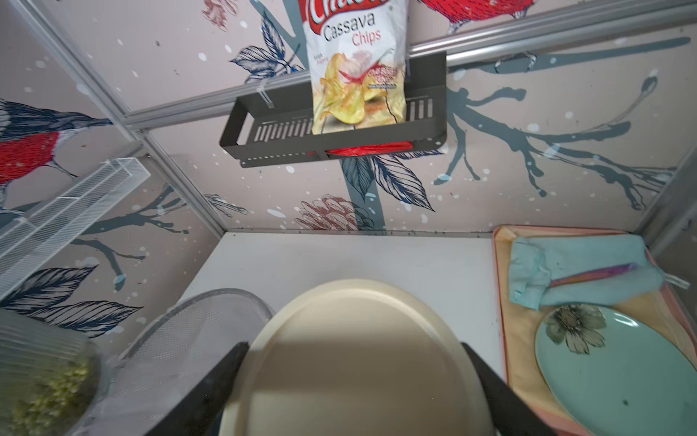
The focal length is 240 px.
What distance separates the round cream lid seen at (358, 320) from the camera? A rough figure will do. Reply in plain English.
The distance from the camera to the round cream lid seen at (358, 320) is 90 mm.

What distance separates the pale green plate seen at (618, 377) from the camera? A rough figure will do. Reply in plain English.
The distance from the camera to the pale green plate seen at (618, 377) is 375 mm.

What distance separates the tray seen at (501, 302) from the camera? A rough figure will do. Reply in plain English.
The distance from the camera to the tray seen at (501, 302) is 491 mm.

What distance separates pixel (381, 143) from the camera? A rough figure will do. Reply in plain English.
The distance from the camera to pixel (381, 143) is 369 mm.

